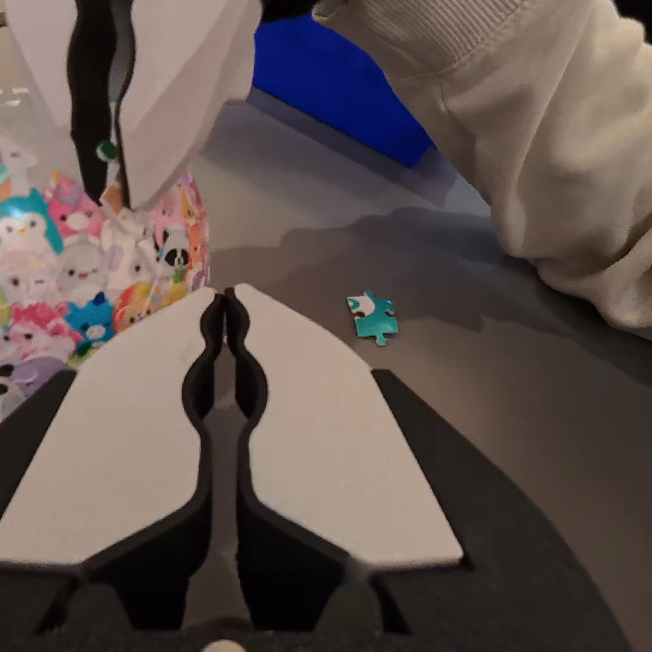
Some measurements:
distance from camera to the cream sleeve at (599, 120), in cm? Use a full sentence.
In this image, the depth of the cream sleeve at (599, 120) is roughly 28.2 cm.
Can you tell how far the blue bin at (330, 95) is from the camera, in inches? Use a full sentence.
From the lens, the blue bin at (330, 95) is about 16.2 in away.
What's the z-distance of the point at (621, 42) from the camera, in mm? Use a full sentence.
Seen from the camera, the point at (621, 42) lies at a depth of 268 mm.
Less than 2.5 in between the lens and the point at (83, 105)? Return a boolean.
false
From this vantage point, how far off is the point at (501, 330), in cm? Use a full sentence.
Seen from the camera, the point at (501, 330) lies at a depth of 33.5 cm.
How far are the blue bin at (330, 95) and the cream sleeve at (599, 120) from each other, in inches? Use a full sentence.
Measured in 3D, the distance from the blue bin at (330, 95) to the cream sleeve at (599, 120) is 8.0 in.
